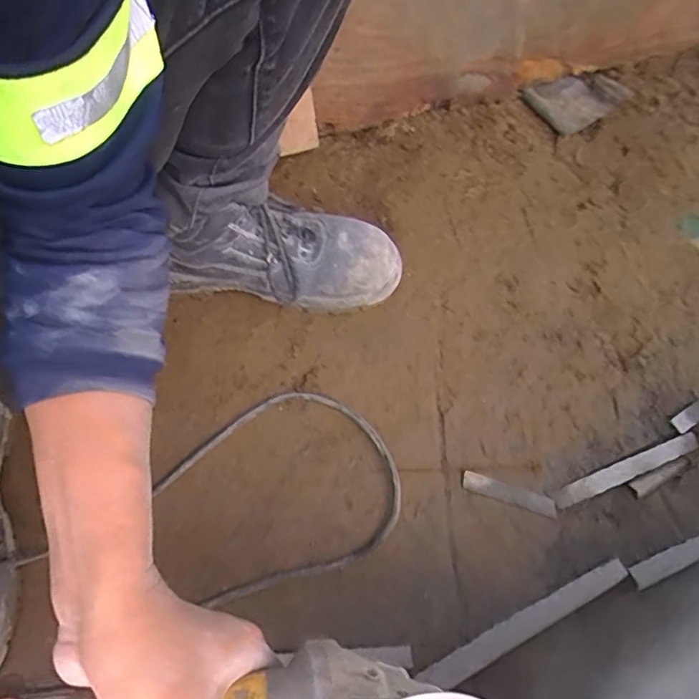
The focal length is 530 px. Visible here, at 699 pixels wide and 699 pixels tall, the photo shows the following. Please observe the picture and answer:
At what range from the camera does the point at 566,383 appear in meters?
0.592

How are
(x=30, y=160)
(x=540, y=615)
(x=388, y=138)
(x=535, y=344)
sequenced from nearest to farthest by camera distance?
(x=30, y=160) < (x=540, y=615) < (x=535, y=344) < (x=388, y=138)

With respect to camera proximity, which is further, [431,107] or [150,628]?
[431,107]

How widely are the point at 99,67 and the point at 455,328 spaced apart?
0.467 m

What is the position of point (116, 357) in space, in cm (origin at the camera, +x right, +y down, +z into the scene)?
(-12.7, 0.4, 29.1)

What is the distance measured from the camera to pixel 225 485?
51.0cm

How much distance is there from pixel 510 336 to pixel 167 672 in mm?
484

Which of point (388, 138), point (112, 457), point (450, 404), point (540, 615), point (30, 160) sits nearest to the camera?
point (30, 160)

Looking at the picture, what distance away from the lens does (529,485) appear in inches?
20.94

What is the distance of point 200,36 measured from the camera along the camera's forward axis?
0.252 m

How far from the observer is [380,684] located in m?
0.280

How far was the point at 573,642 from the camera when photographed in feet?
1.531

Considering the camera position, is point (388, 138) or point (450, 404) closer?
point (450, 404)

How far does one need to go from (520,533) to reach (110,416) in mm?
392

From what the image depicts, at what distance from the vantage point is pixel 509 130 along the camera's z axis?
73.5 cm

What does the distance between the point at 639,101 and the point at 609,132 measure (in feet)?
0.263

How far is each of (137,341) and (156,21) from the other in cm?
16.0

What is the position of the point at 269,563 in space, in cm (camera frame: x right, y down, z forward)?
(-7.2, 19.4, 48.3)

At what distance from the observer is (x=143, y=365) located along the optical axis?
0.306 m

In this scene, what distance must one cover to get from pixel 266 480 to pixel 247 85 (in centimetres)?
34.8

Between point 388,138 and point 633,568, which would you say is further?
point 388,138

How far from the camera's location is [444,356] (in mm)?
589

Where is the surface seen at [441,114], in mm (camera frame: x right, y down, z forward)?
(127, -324, 738)
